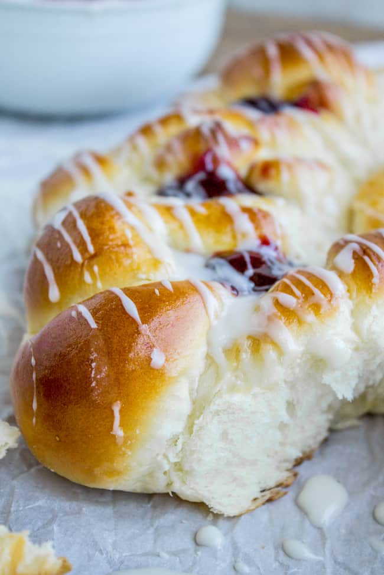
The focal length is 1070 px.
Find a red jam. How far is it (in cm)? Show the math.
Pixel: (207, 180)
Edges: (158, 192), (239, 176)
Size in pixels = √((239 - 158)² + (192 - 176)²) = 83 px
Physical size ≈ 2.9 cm
Depth = focal length · physical size / size in pixels = 1070 · 2.9 / 83 = 37.4 cm
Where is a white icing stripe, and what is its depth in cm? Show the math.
Pixel: (34, 385)
Edges: (29, 341), (33, 426)
Size in pixels = √((33 - 29)² + (426 - 341)²) = 85 px
Physical size ≈ 2.4 cm
Depth = focal length · physical size / size in pixels = 1070 · 2.4 / 85 = 30.2 cm
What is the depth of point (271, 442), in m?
0.32
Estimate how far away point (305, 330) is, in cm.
30.7
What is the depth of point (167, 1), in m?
0.49
